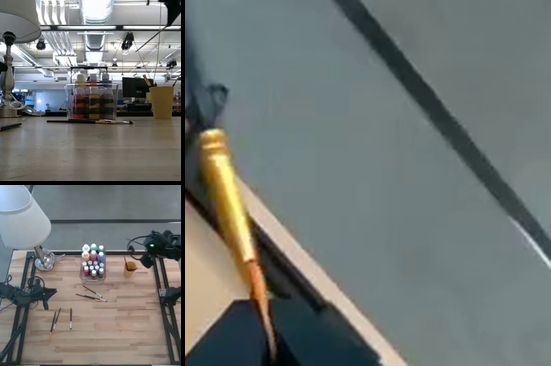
Seen from the camera, the spot at column 535, row 265 lies at a depth of 206 centimetres.
The distance of the spot at column 535, row 265 from the spot at column 462, row 234 is about 28 centimetres.
Straight-line distance, the spot at column 435, row 352 to the spot at column 489, row 298: 25 centimetres.
The spot at column 489, row 298 lies at roughly 192 centimetres from the camera.
The depth of the spot at column 435, row 352 is 176 centimetres.
